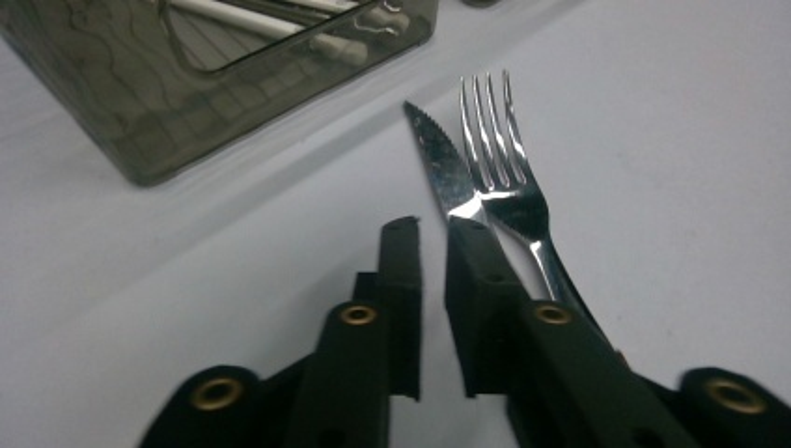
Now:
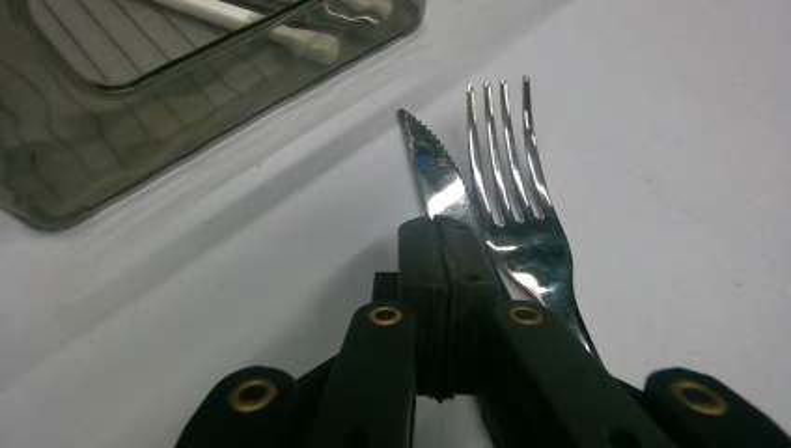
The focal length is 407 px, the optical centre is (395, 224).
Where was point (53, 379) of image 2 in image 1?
[150, 289]
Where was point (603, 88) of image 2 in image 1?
[584, 85]
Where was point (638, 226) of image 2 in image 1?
[609, 190]
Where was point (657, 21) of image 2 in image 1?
[633, 33]
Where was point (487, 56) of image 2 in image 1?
[487, 61]
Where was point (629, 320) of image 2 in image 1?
[598, 259]
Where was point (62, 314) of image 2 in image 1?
[155, 245]
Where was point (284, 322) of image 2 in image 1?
[322, 254]
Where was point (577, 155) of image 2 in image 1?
[560, 136]
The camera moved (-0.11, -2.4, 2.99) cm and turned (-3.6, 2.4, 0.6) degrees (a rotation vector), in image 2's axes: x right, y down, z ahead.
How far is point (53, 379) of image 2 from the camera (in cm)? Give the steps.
In image 1: (150, 289)
Lens distortion: small
Corrected for the turn = (150, 289) rotated by (3.6, -2.4, -0.6) degrees = (129, 267)
Disparity in y = 267 - 379 = -112 px
Pixels from centre = 267 - 224 = 43 px
Depth = (focal length × move down - pixels from centre × move ahead) / disparity = (407 × (-2.4) - 43 × 2.99) / (-112) = (-976.8 - 128.57) / (-112) = -1105.37 / (-112) = 9.9 cm
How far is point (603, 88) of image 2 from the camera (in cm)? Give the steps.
In image 1: (584, 85)
Lens distortion: small
Corrected for the turn = (584, 85) rotated by (3.6, -2.4, -0.6) degrees = (566, 57)
Disparity in x = 566 - 603 = -37 px
Pixels from centre = 566 - 395 = 171 px
Depth = (focal length × move right - pixels from centre × move ahead) / disparity = (407 × (-0.11) - 171 × 2.99) / (-37) = (-44.77 - 511.29) / (-37) = -556.06 / (-37) = 15.0 cm
